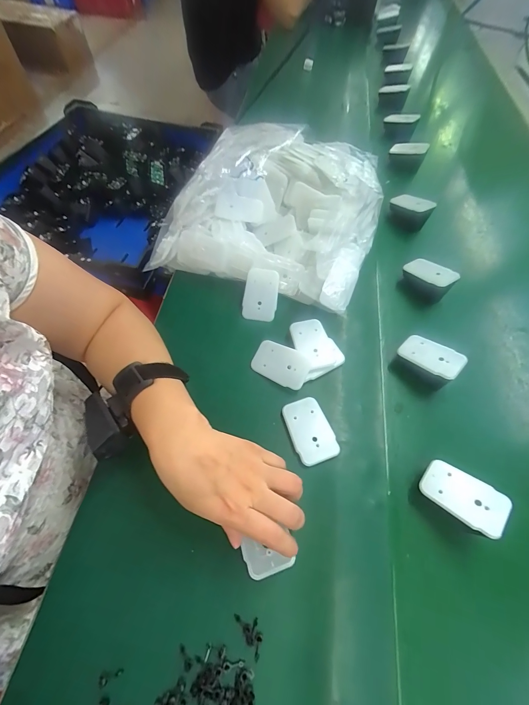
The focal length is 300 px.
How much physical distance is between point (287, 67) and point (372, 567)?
1.112m

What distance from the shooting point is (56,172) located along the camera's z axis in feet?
2.268

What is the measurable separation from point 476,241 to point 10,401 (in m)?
0.643

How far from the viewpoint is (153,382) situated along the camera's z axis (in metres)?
0.276

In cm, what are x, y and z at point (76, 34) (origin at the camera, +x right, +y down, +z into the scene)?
(-96.3, -162.5, 153.2)

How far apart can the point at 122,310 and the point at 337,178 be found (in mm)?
346

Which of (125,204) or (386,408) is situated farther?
(125,204)

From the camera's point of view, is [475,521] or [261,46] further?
[261,46]

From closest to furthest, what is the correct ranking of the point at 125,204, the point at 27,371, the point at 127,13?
the point at 27,371, the point at 125,204, the point at 127,13

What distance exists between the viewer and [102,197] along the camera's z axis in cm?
69.6

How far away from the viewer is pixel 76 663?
232 millimetres

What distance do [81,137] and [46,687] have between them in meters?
0.988

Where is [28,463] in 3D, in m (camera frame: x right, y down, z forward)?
(-0.192, 0.090, 0.244)

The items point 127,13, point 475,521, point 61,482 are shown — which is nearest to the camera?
point 475,521

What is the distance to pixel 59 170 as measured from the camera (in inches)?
27.32

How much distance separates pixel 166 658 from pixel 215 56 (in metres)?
1.418

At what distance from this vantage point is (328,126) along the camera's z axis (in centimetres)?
80.6

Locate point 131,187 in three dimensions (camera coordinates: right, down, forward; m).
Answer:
(-0.313, -0.389, 0.703)

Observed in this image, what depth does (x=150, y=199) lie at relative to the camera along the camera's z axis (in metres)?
0.689

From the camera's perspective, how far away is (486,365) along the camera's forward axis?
393 millimetres

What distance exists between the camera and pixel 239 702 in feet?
0.744

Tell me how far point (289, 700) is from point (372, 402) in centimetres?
26.3

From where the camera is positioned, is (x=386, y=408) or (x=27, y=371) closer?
(x=27, y=371)
